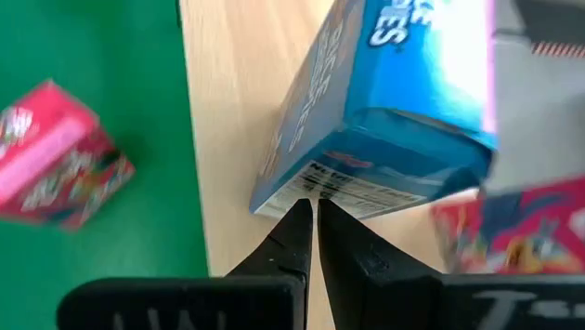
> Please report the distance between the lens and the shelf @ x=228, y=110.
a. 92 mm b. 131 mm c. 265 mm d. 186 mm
d
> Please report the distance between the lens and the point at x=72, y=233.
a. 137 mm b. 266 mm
b
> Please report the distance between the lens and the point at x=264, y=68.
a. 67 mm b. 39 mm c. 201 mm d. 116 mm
c
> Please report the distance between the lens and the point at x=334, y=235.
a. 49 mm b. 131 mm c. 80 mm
c
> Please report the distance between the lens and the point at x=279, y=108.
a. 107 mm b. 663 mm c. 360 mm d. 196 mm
d
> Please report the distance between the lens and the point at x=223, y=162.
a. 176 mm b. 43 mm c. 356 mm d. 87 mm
a
